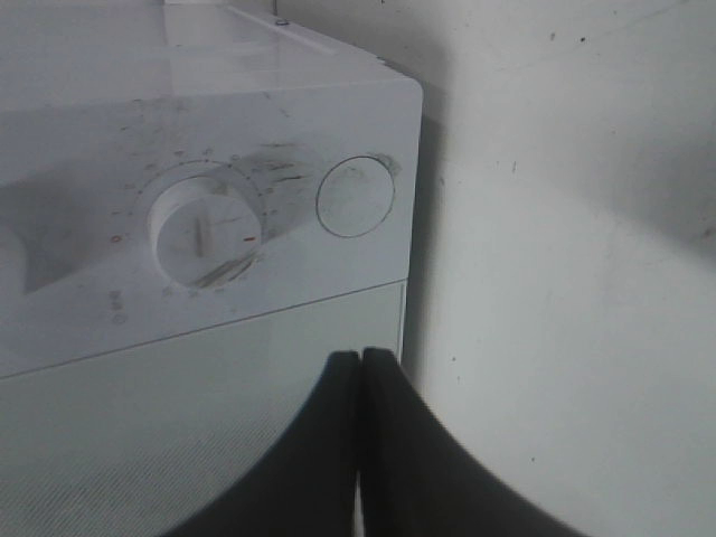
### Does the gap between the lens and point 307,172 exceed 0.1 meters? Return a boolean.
true

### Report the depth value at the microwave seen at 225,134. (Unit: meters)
0.198 meters

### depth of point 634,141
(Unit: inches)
6.2 inches

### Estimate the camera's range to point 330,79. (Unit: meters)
0.216 meters

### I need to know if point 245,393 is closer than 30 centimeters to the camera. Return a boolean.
true

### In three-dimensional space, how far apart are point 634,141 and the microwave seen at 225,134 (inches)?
5.2 inches

